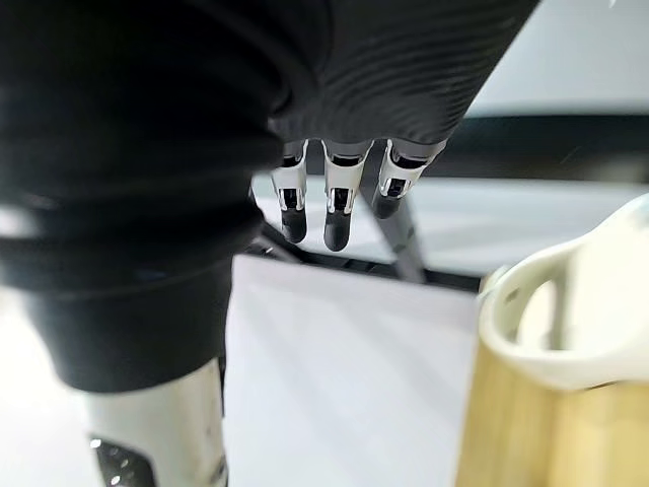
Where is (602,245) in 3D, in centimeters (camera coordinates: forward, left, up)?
(17.8, -16.9, 0.7)

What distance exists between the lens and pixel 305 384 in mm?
464

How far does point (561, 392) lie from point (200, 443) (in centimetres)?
31.7

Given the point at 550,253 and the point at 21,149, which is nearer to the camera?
the point at 21,149

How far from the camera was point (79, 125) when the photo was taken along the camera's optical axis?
3.5 cm

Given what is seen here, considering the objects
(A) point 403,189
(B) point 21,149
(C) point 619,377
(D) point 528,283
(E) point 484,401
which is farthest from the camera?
(E) point 484,401

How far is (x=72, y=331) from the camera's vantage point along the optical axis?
0.045m

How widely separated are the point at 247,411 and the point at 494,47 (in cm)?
54.2

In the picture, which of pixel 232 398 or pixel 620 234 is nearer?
pixel 620 234

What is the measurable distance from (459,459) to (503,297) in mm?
184

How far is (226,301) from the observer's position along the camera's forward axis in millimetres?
64

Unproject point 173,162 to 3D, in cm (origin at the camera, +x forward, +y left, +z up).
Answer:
(4.2, 2.0, 1.3)

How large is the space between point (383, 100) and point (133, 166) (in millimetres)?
49

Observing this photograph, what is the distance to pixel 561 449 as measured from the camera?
0.254 meters

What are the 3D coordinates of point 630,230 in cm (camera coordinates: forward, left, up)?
(15.8, -16.5, 1.4)

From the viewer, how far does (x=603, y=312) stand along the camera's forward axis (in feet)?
0.571

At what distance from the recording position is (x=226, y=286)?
0.205ft

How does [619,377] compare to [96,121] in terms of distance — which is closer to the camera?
[96,121]

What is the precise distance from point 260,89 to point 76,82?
2.3 centimetres

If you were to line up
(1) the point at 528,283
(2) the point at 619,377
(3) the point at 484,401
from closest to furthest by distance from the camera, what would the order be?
(2) the point at 619,377 → (1) the point at 528,283 → (3) the point at 484,401

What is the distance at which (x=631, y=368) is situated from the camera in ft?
0.554

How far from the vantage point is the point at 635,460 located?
176mm

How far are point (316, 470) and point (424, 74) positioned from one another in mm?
493
